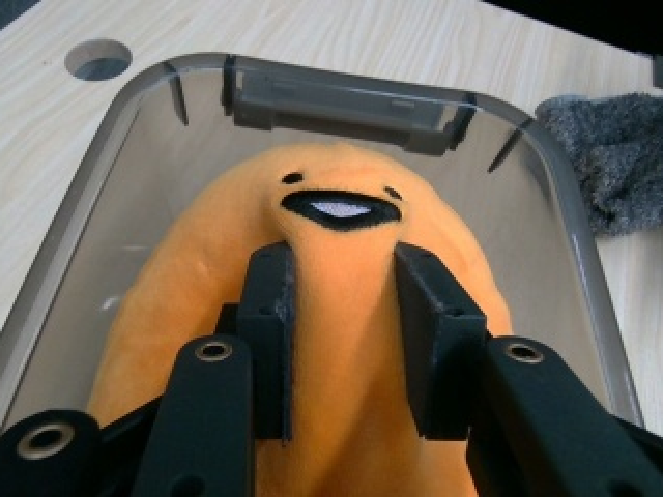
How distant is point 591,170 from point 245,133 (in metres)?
0.231

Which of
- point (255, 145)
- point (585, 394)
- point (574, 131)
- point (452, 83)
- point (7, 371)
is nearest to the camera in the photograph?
point (585, 394)

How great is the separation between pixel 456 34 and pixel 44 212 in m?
0.369

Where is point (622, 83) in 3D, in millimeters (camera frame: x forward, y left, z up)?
(412, -255, 145)

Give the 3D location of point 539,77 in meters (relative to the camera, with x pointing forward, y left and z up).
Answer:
(0.400, -0.179, 0.148)

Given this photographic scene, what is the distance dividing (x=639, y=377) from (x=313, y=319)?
0.859 ft

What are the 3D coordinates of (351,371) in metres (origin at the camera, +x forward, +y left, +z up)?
(0.093, -0.004, -0.025)

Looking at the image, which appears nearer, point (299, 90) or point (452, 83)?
point (299, 90)

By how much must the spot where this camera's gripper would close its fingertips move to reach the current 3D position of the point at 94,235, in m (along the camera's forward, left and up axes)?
(0.018, 0.074, 0.012)

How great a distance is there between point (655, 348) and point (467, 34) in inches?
11.70

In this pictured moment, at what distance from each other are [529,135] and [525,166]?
11 millimetres

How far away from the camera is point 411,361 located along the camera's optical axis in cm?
8.9

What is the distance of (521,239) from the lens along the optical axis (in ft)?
0.565

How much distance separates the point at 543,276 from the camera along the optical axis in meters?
0.156

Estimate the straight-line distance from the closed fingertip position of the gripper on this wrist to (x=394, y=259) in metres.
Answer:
0.016

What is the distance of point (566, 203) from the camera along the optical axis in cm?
15.5

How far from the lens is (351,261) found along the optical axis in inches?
3.95

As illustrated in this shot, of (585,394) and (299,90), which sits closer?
(585,394)

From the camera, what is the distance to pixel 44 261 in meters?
0.118

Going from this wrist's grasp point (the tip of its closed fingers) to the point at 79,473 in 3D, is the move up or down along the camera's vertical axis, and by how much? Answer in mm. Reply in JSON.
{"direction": "down", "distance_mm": 19}

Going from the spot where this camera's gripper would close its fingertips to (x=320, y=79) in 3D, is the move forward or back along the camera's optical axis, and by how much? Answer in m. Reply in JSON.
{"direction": "forward", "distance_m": 0.063}

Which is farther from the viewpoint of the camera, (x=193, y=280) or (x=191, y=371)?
(x=193, y=280)

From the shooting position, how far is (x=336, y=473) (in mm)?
89

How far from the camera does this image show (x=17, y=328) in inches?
4.25

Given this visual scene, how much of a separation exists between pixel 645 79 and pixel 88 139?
1.542 feet

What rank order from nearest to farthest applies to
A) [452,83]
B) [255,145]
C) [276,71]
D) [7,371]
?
[7,371] → [276,71] → [255,145] → [452,83]

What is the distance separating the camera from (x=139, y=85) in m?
0.157
